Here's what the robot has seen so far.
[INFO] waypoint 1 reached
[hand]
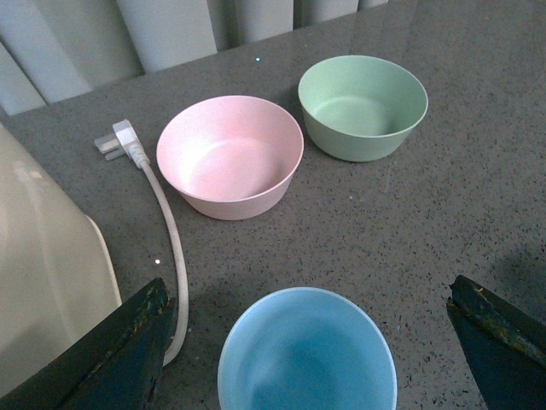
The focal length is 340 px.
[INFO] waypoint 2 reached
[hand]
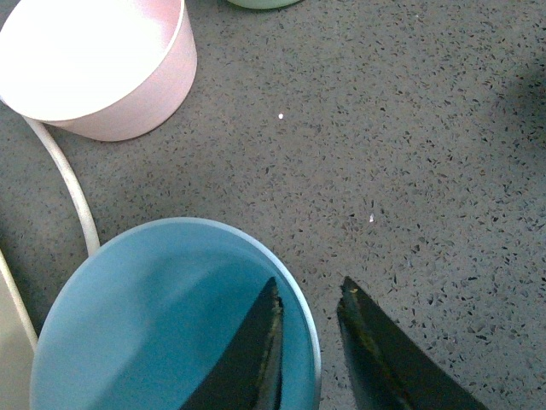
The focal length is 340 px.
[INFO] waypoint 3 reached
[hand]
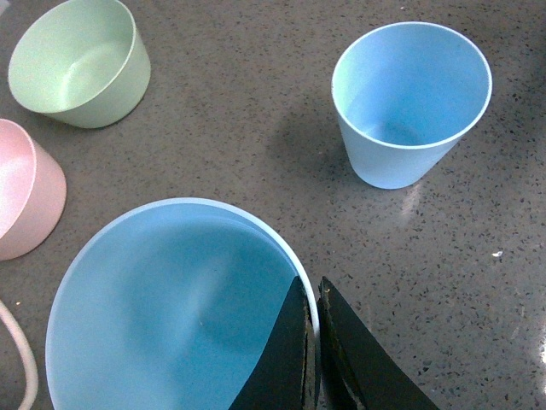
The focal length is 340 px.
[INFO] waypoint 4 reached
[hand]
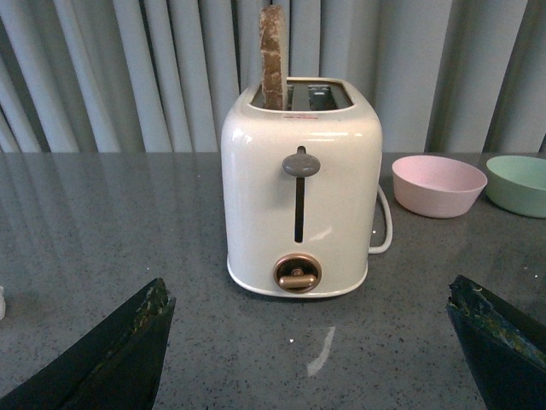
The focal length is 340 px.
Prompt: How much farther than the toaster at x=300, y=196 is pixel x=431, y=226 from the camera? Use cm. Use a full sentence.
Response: Relative to the camera, pixel x=431, y=226 is deeper than the toaster at x=300, y=196 by 17.5 cm.

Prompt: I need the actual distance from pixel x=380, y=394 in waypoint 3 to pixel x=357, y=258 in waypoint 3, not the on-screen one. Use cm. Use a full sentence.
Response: distance from pixel x=380, y=394 in waypoint 3 to pixel x=357, y=258 in waypoint 3 is roughly 17.3 cm

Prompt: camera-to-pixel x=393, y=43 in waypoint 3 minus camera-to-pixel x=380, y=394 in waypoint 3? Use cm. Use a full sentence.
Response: The camera's distance to pixel x=393, y=43 in waypoint 3 is greater than its distance to pixel x=380, y=394 in waypoint 3 by 12.8 cm.

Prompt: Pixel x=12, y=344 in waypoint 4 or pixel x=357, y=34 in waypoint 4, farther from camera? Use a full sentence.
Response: Of the two, pixel x=12, y=344 in waypoint 4 and pixel x=357, y=34 in waypoint 4, the farther is pixel x=357, y=34 in waypoint 4.

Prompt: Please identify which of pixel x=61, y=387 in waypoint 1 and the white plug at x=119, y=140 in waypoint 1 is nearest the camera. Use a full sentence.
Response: Out of pixel x=61, y=387 in waypoint 1 and the white plug at x=119, y=140 in waypoint 1, closest to the camera is pixel x=61, y=387 in waypoint 1.

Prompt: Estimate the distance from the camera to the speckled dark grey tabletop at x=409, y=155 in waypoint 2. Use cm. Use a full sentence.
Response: The speckled dark grey tabletop at x=409, y=155 in waypoint 2 has a depth from the camera of 17.6 cm.

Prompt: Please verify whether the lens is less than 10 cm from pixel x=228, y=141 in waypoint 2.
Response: no

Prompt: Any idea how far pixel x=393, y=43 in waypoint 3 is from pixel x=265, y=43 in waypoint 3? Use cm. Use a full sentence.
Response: Taking depth into account, pixel x=393, y=43 in waypoint 3 and pixel x=265, y=43 in waypoint 3 are 14.8 cm apart.

